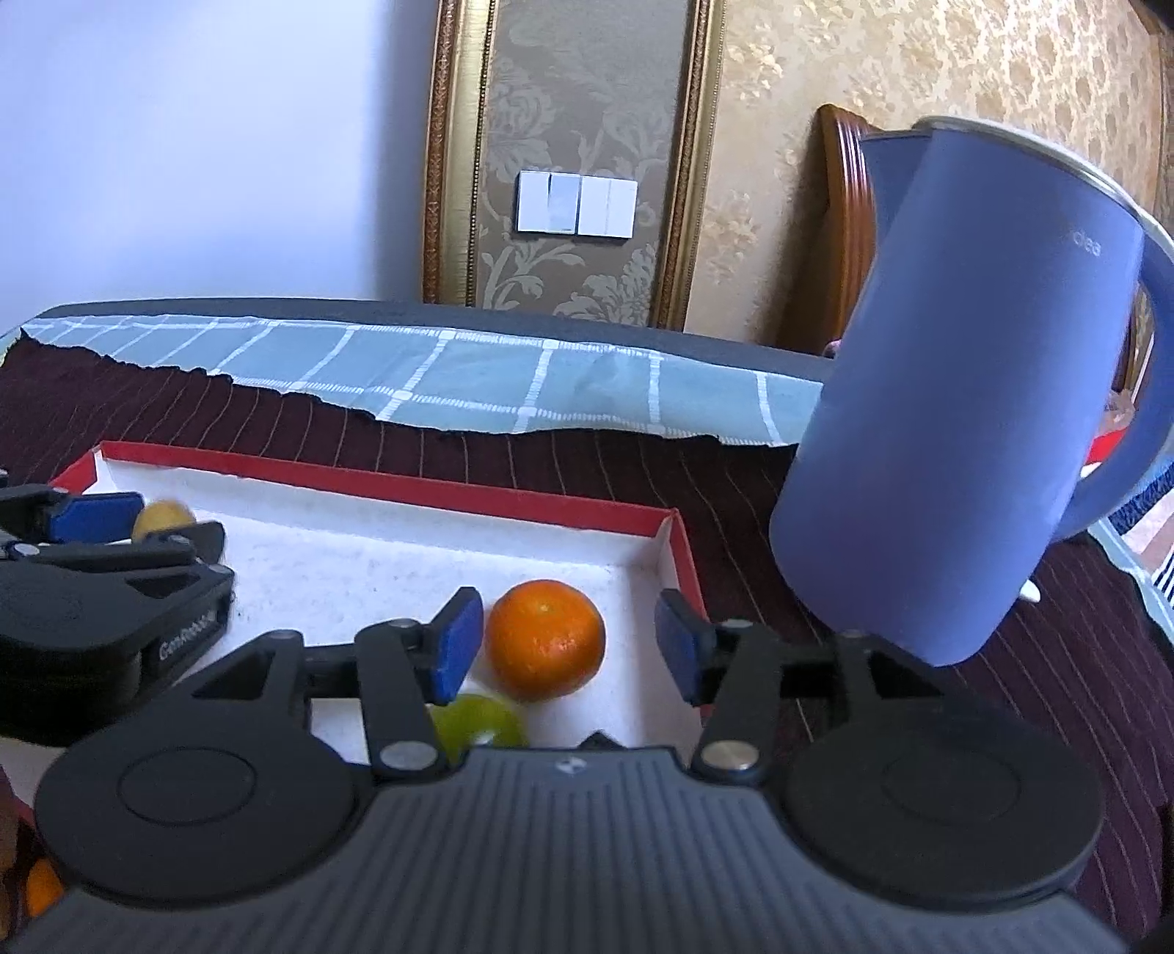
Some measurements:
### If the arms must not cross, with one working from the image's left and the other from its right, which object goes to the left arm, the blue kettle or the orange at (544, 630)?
the orange

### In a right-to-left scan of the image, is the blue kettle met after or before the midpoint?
before

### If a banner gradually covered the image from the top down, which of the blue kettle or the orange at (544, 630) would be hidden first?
the blue kettle

